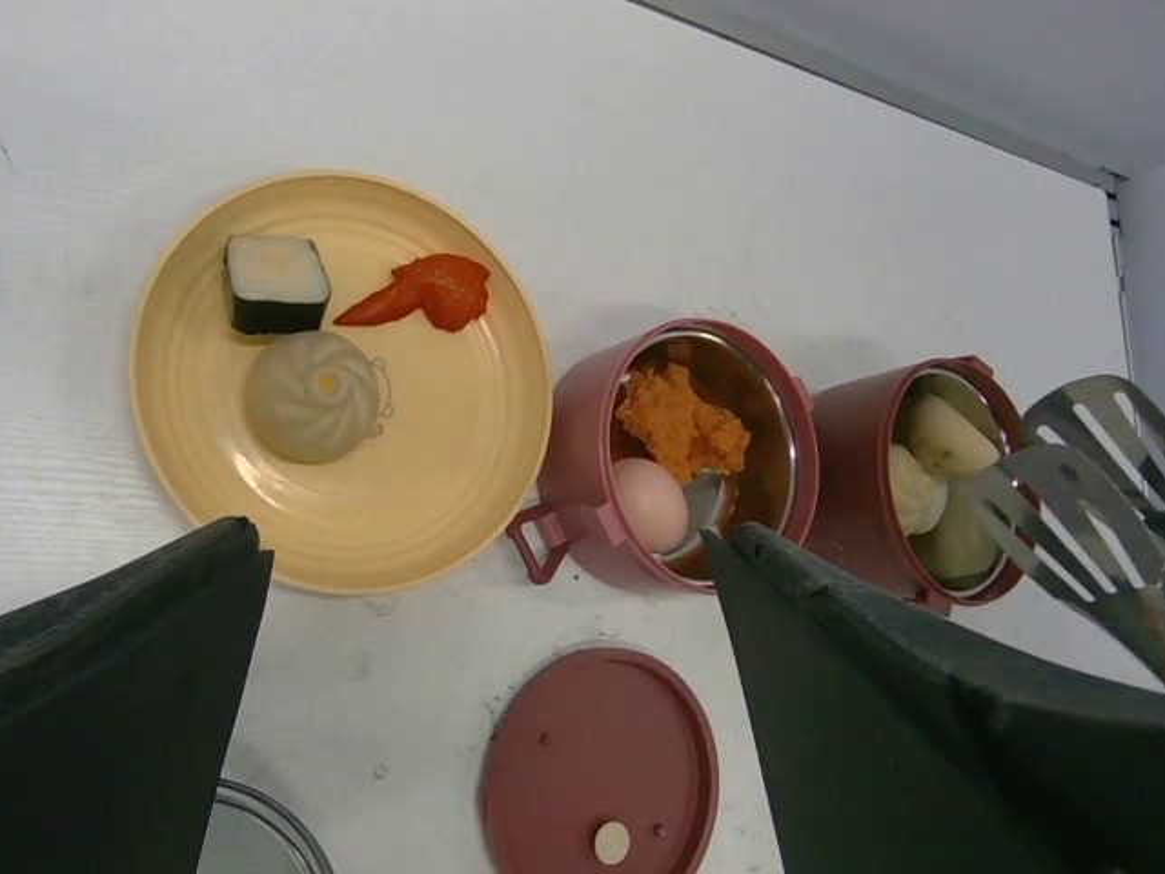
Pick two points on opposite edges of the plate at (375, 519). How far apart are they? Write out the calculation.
Physical span ≈ 19.7 cm
Edge pixels: (162, 259), (521, 501)
Span in pixels = √((521 - 162)² + (501 - 259)²) = 433 px
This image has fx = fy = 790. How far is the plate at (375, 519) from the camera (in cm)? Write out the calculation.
Depth = focal length × physical span / span in pixels = 790 × 19.7 / 433 = 35.9 cm
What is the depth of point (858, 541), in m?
0.430
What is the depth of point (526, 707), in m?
0.408
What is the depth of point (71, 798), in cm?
8.6
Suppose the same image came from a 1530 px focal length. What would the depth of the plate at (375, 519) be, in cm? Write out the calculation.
Depth = focal length × physical span / span in pixels = 1530 × 19.7 / 433 = 69.6 cm
